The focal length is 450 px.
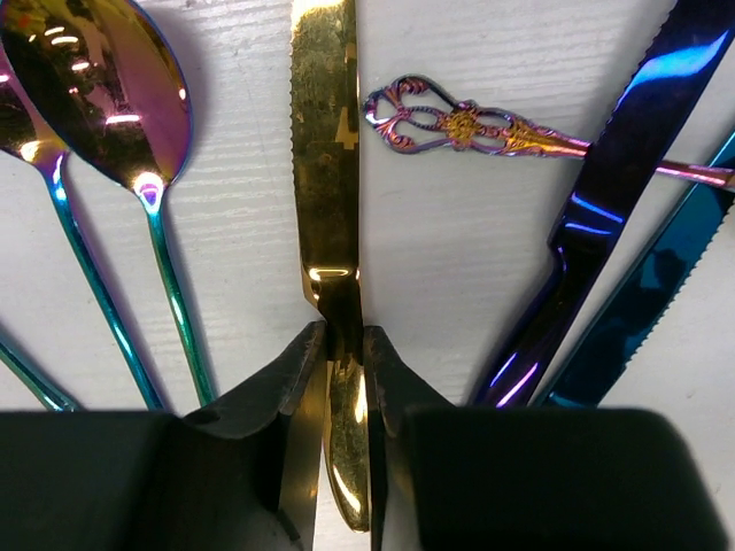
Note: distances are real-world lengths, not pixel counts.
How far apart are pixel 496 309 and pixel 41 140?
13.9 cm

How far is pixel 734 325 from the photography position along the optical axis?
15.0 centimetres

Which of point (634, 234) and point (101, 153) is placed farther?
point (634, 234)

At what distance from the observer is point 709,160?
12.8cm

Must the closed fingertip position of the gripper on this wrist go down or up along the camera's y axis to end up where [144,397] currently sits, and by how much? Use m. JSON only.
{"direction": "down", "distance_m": 0.024}

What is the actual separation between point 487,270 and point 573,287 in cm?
2.7

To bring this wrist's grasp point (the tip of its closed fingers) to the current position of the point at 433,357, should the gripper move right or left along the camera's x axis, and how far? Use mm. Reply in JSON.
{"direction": "right", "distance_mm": 30}

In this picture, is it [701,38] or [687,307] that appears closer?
[701,38]

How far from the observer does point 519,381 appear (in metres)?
0.153

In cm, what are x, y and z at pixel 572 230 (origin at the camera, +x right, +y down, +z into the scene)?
(6.2, -1.5, 13.1)

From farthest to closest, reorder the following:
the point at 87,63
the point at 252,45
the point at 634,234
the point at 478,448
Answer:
the point at 634,234 > the point at 252,45 > the point at 87,63 > the point at 478,448

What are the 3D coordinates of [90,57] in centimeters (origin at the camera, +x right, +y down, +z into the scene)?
(-5.9, -4.8, 9.5)

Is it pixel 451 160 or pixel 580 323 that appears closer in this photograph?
pixel 451 160

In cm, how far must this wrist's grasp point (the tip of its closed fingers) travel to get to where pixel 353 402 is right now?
2.3

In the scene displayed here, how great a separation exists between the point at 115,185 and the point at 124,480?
0.121 metres

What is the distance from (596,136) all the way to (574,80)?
0.016 metres

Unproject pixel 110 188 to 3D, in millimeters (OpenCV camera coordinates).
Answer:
(-74, -27, 130)

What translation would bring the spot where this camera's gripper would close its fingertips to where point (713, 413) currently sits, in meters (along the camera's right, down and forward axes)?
(0.135, 0.032, 0.015)

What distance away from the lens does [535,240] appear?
0.138 metres

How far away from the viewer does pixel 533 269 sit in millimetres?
141

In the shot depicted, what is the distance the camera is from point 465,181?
13.1 cm

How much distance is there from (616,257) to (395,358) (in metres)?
0.082

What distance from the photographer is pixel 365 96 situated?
12.1 cm

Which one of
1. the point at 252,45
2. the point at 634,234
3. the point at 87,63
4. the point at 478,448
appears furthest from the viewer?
the point at 634,234

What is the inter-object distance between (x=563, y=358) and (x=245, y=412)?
119 millimetres

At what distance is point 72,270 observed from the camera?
0.140 metres

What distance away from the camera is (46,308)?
0.477 feet
